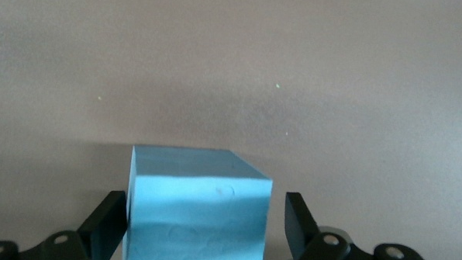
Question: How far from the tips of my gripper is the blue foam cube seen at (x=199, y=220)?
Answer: Around 0.039 meters

